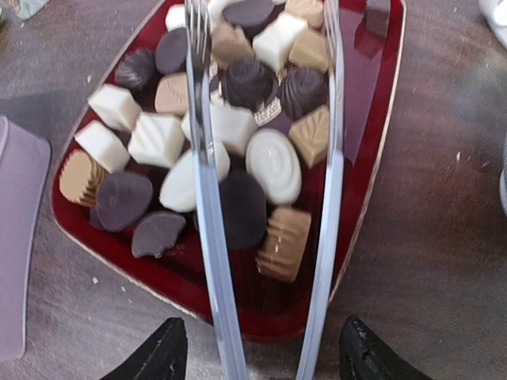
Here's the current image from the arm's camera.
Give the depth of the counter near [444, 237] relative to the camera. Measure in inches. 4.7 in.
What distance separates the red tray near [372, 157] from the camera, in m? 0.116 m.
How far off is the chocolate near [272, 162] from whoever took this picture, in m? 0.121 m.
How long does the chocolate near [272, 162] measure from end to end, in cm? 3.5 cm.
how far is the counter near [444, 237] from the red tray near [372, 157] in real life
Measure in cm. 6.4 cm.
